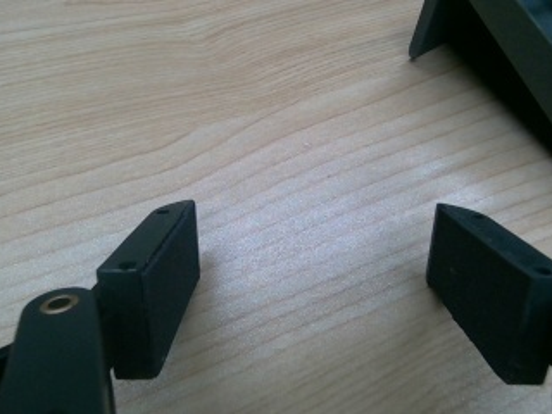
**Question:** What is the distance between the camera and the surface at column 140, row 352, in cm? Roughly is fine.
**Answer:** About 7 cm.

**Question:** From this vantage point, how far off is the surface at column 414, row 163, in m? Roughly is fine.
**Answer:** About 0.13 m.

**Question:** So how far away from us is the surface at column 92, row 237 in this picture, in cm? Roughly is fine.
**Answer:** About 11 cm.

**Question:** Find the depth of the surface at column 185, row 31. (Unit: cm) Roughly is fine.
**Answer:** About 16 cm.

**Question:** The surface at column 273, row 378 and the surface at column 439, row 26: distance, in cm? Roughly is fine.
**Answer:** About 14 cm.

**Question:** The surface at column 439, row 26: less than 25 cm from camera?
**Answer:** Yes.

